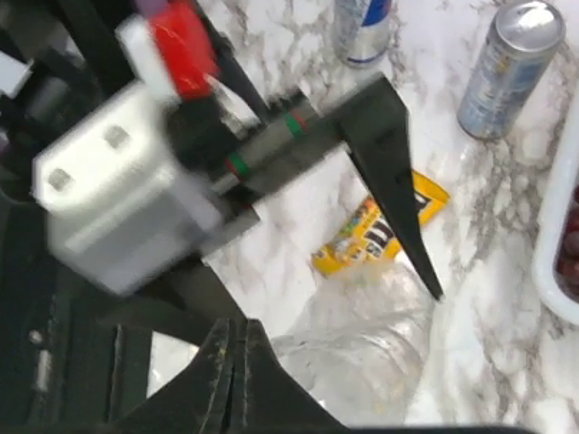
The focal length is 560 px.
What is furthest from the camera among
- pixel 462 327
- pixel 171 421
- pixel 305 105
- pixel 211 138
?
pixel 462 327

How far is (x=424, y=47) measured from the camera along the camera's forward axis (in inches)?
23.06

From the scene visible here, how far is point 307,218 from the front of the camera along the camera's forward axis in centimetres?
53.4

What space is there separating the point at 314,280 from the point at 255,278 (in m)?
0.054

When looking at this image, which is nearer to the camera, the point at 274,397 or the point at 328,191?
the point at 274,397

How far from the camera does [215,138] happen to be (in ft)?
0.491

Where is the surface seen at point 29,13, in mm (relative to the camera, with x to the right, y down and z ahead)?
(-110, -86, 239)

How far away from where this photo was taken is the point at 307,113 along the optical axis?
0.188m

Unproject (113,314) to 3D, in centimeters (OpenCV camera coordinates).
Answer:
(-6.7, 3.7, 21.0)

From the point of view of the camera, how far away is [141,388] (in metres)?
0.495

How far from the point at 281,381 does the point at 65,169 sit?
8.8 centimetres

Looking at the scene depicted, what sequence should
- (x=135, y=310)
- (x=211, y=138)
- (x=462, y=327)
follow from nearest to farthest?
(x=211, y=138) → (x=135, y=310) → (x=462, y=327)

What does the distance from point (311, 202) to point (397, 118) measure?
34.6 centimetres

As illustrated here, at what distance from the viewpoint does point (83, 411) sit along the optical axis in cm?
49.0

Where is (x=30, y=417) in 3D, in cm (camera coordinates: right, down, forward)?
(-23.6, 18.2, 48.8)

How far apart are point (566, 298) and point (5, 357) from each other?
480 millimetres

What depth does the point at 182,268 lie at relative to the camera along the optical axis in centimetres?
25.2

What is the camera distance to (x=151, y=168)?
0.460 ft

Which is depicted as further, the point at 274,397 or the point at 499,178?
the point at 499,178

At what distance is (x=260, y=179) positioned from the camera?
0.210m

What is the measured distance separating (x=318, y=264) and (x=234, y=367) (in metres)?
0.399

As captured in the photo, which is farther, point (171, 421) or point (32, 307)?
point (32, 307)

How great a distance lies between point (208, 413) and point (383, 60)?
0.546 m
